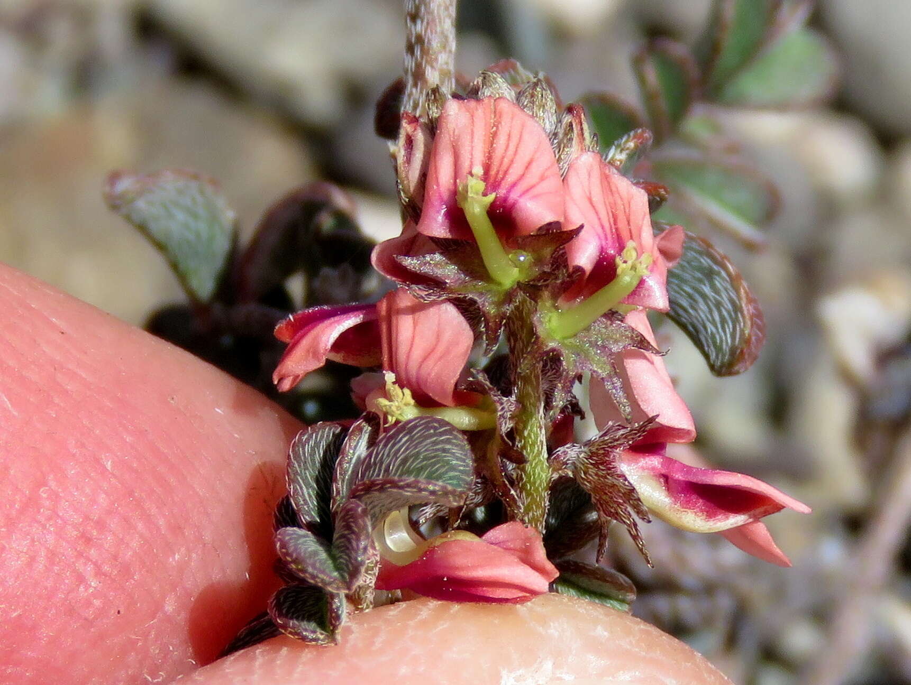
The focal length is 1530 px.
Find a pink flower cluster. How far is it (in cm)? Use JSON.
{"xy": [449, 342], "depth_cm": 4.6}
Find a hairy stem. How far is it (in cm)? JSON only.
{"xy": [528, 414], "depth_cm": 4.5}
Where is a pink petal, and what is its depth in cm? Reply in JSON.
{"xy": [701, 493], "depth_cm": 4.7}
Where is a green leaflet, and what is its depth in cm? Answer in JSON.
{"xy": [715, 307], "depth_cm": 5.2}
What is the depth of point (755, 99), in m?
0.068
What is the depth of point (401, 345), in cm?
4.6
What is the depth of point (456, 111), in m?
0.044
